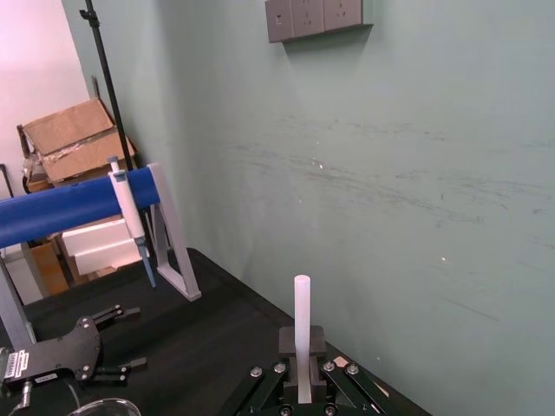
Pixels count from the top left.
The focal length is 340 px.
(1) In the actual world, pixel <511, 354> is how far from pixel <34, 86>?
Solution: 2.692 meters
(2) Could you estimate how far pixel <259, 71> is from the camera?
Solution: 0.901 meters
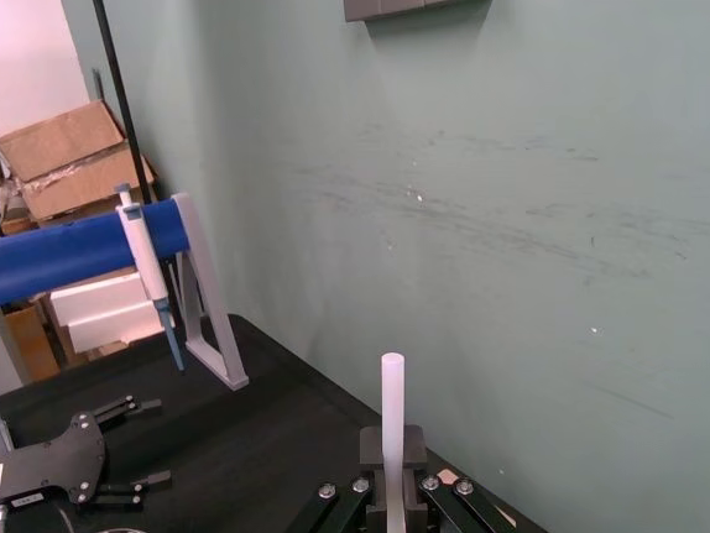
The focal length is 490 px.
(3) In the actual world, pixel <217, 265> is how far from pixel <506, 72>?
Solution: 1.282 meters
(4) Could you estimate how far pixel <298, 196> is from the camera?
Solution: 1.140 meters
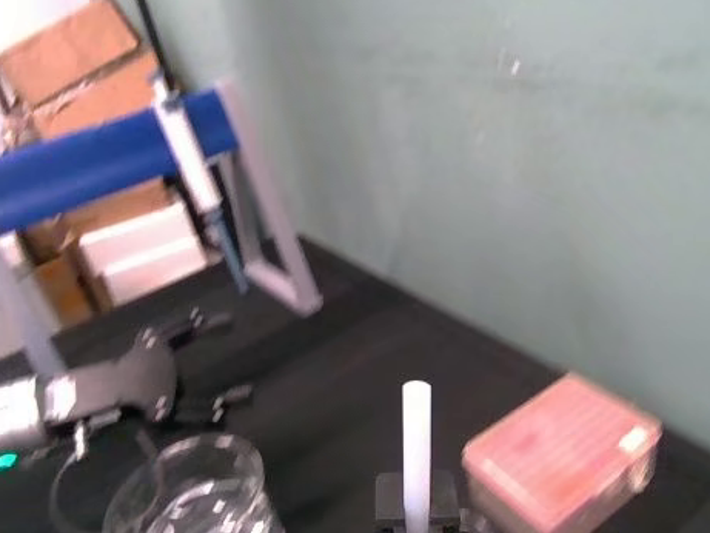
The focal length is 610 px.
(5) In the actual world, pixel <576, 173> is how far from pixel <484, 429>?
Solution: 0.427 meters
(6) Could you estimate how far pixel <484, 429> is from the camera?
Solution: 0.519 meters
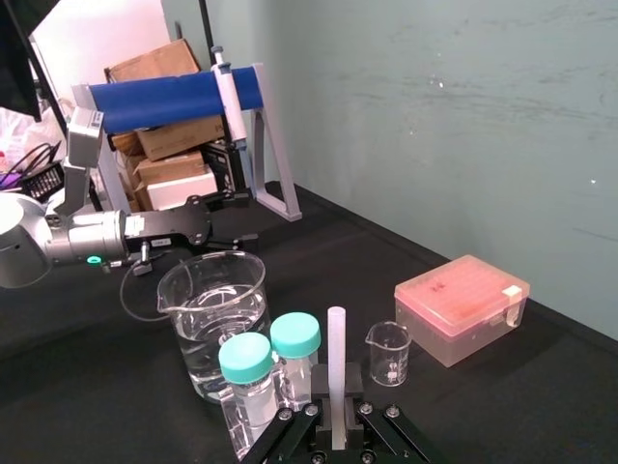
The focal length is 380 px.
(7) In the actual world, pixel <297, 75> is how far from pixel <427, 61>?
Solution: 0.558 meters
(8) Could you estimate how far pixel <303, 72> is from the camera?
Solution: 1.214 meters
